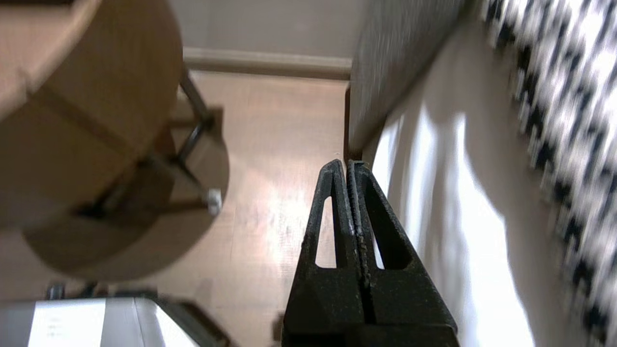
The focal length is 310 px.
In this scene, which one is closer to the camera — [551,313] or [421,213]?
[551,313]

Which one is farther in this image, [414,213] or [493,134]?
[414,213]

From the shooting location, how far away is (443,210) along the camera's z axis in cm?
26.1

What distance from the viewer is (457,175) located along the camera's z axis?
9.70 inches

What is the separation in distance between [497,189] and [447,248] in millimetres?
68

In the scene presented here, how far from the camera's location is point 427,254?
27.9cm

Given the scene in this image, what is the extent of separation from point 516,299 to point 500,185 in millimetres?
76

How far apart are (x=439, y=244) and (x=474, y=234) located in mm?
37

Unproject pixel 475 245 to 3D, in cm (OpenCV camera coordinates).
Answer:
(12.4, 5.3, 23.2)

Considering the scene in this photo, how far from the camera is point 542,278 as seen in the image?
18.6cm

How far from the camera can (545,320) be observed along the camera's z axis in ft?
0.606

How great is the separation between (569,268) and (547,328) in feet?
0.150

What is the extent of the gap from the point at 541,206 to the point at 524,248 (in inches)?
1.29

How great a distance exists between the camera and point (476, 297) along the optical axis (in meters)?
0.230

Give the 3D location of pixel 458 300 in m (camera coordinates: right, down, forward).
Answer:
(0.117, 0.099, 0.244)

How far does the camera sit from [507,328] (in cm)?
21.0

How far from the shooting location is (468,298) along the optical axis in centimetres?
23.5

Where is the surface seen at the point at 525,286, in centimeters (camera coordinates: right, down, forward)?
(13.9, 7.2, 19.8)

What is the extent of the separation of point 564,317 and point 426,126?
0.554 ft

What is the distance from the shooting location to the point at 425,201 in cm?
28.4
